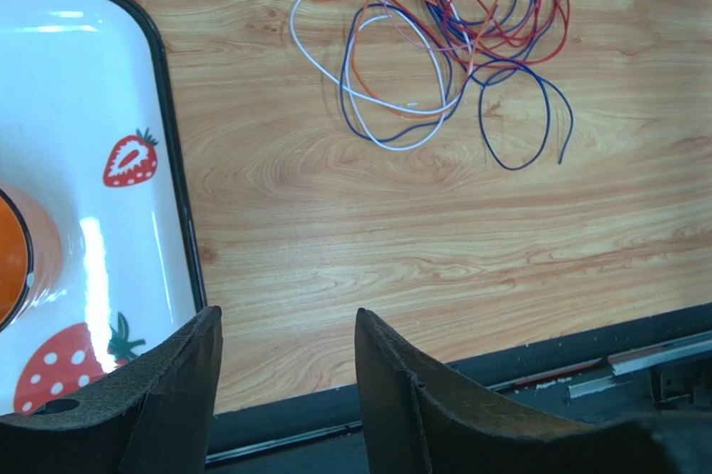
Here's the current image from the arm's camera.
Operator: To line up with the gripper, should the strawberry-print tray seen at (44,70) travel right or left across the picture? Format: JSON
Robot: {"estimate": "right"}
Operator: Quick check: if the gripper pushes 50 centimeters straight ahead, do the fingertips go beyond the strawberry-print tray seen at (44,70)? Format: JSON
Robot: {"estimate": true}
